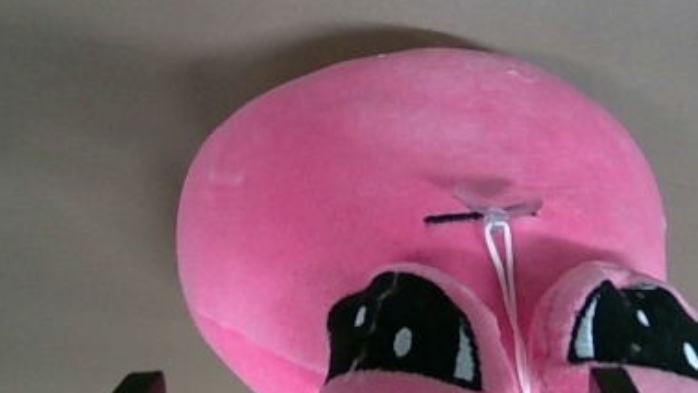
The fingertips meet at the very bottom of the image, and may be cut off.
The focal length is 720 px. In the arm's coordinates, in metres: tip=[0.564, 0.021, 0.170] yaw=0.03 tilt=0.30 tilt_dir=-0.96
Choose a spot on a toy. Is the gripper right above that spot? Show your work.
Toy: at (420, 231)
Going straight down, the gripper lands at: (380, 382)
Gap right in the image ≈ 0.016 m
Gap up in the image ≈ 0.013 m
Image right, in the arm's axes = (cos(yaw), sin(yaw)) = (cos(0.03), sin(0.03)) = (1.000, 0.030)
Image up, in the arm's axes = (-sin(yaw), cos(yaw)) = (-0.030, 1.000)
Move = gap right × image right + gap up × image up = 0.016 × (1.000, 0.030) + 0.013 × (-0.030, 1.000) = (0.016, 0.013) m
Goal = tip + move = (0.564, 0.021) + (0.016, 0.013) = (0.580, 0.034) m
Distance to move = √(0.016² + 0.013²) = 0.021 m
Lined up (within 0.02 m)? 0.021 ≥ 0.02, so no
